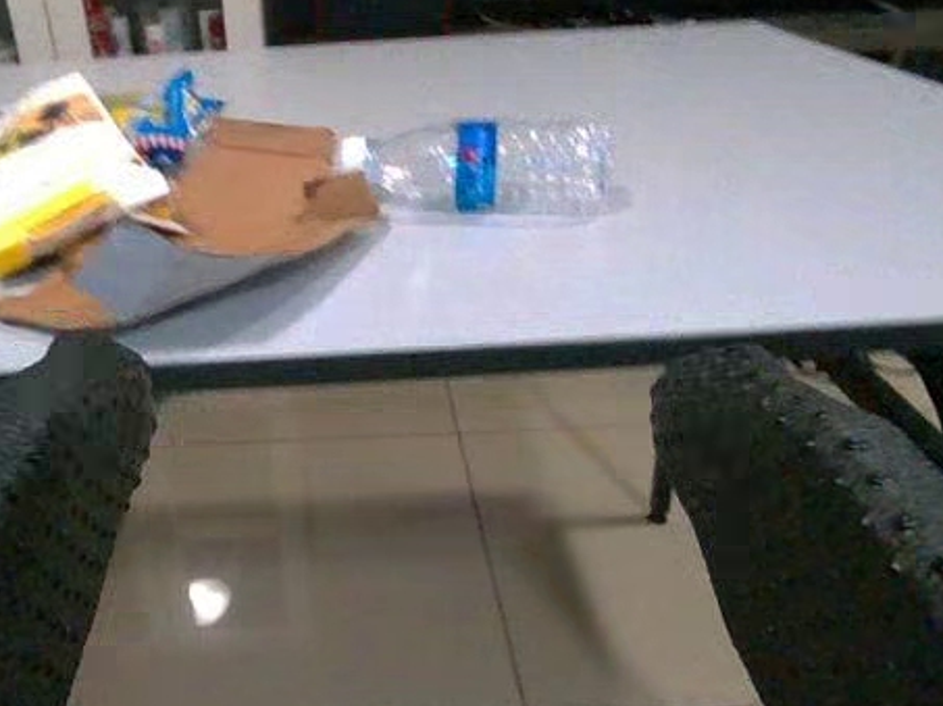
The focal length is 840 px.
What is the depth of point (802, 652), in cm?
7.5
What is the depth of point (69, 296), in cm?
39.9
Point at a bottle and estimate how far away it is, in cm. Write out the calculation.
Location: (550, 167)
Opposite edges: (361, 167), (610, 167)
Size in pixels = 610 - 361 = 249 px
True size ≈ 13.9 cm
Depth = focal length · true size / size in pixels = 840 · 13.9 / 249 = 46.9 cm
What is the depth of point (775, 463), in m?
0.078
